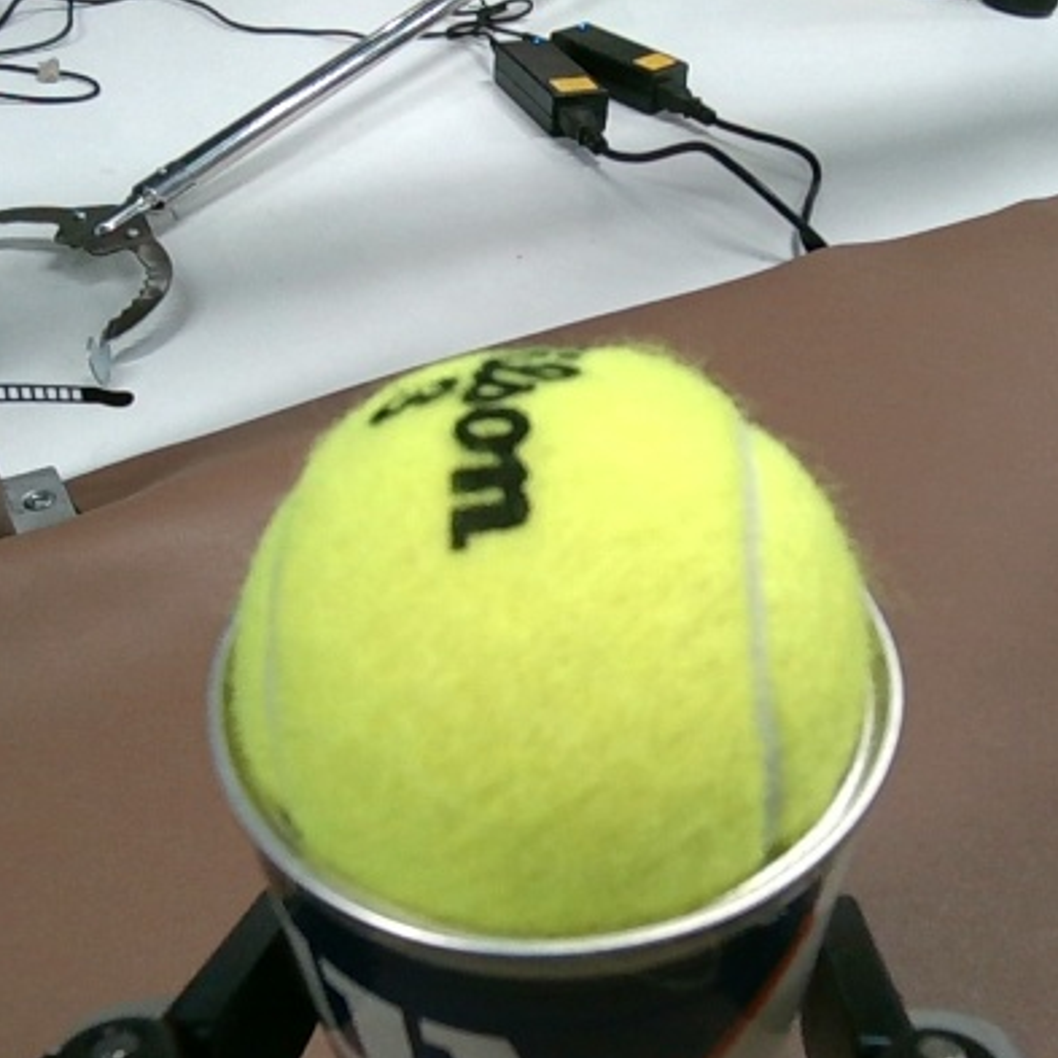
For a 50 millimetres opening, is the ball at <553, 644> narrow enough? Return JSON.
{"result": false}

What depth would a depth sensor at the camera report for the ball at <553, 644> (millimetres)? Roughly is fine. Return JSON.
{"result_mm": 87}

